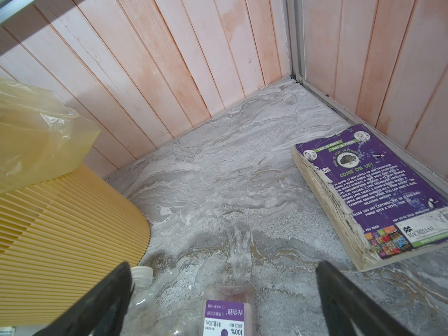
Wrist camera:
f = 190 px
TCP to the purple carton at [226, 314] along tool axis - 3 inches
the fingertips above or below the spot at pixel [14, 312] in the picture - Above
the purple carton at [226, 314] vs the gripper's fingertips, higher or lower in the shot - Lower
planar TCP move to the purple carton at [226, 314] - Right by 0 inches and down by 7 inches
